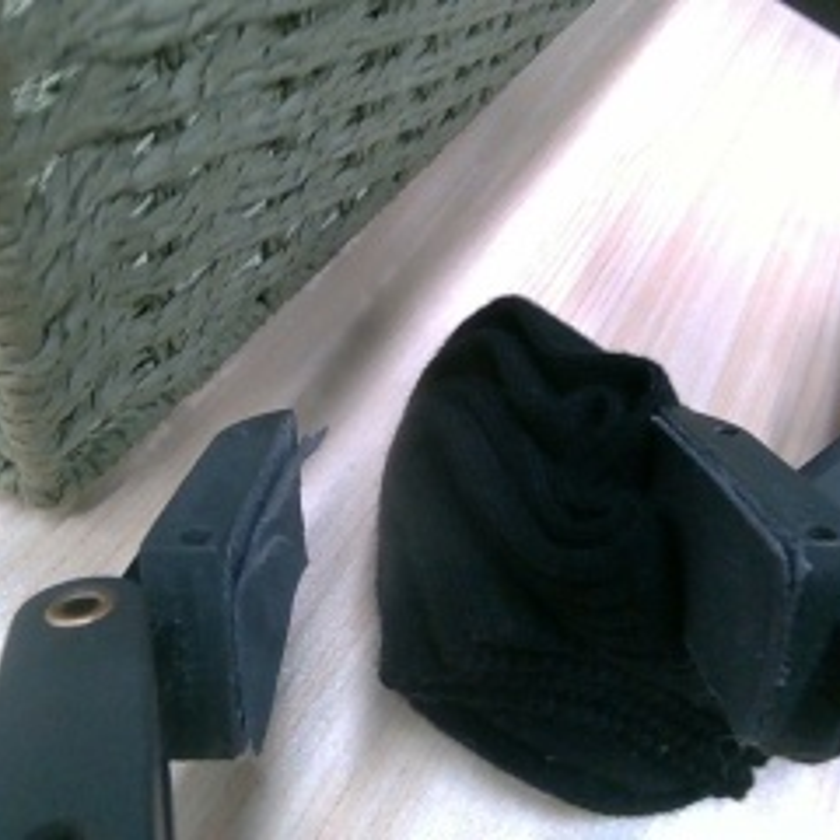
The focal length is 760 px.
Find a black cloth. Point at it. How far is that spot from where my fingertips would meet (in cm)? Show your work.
Where the fingertips would meet: pixel (468, 470), depth ≈ 11.4 cm
Black cloth: pixel (530, 565), depth ≈ 9.1 cm
Ahead = object depth − fingertip depth = 9.1 − 11.4 = -2.3 cm
Right of the fingertips ≈ 0.6 cm
Down from the fingertips ≈ 1.0 cm
Distance = √(ahead² + right² + down²) = √((-2.3)² + 0.6² + 1.0²) = 2.6 cm
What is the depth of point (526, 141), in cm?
22.2
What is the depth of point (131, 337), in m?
0.11
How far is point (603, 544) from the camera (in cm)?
9.1
